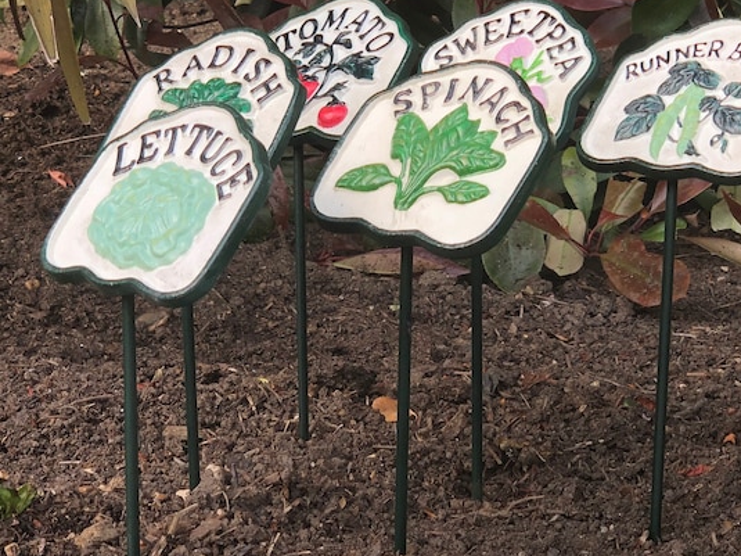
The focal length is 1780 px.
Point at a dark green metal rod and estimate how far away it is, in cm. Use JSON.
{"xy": [664, 357], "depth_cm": 77.1}
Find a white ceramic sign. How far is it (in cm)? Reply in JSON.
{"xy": [436, 160], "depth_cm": 71.4}
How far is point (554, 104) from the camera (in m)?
0.77
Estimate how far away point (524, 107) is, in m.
0.72
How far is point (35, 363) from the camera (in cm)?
93.2
